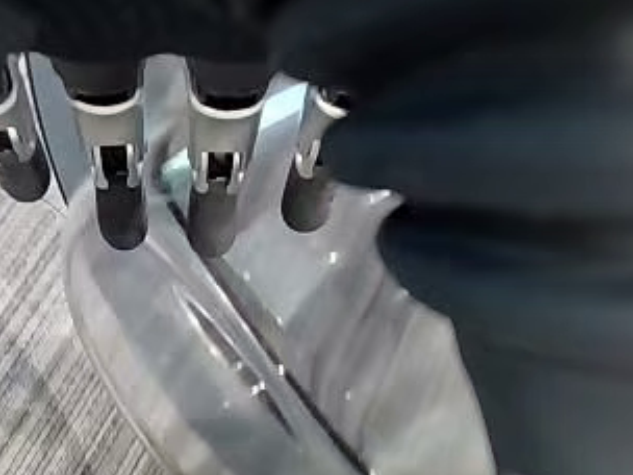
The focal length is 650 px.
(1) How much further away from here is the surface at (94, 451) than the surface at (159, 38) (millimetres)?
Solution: 465 millimeters
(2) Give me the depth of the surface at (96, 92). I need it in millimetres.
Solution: 129 millimeters
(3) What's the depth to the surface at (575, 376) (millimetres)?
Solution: 66 millimeters
